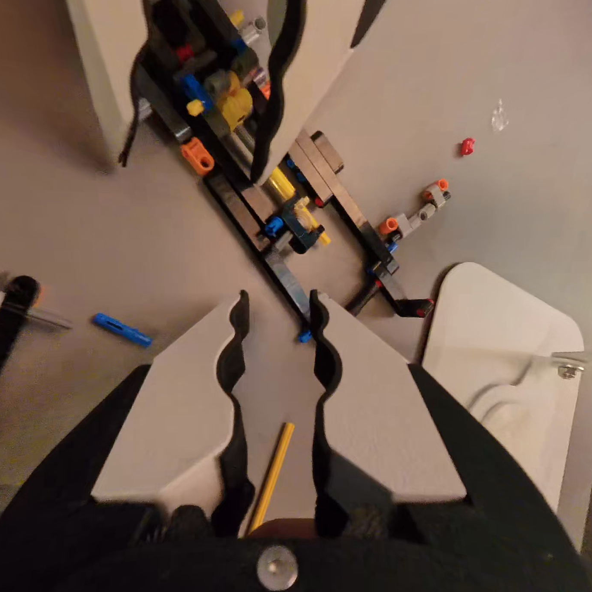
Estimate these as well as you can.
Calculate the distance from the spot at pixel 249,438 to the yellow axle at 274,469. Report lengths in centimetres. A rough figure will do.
It's about 2 centimetres.

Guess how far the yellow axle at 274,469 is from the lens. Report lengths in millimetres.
The yellow axle at 274,469 sits about 167 millimetres away.

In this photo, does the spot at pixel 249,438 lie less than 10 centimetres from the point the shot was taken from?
No

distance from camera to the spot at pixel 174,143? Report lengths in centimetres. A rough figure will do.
The camera is 17 centimetres from the spot at pixel 174,143.

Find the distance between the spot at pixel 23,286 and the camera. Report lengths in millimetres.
Around 122 millimetres.

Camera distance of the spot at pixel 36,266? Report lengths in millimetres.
136 millimetres from the camera.

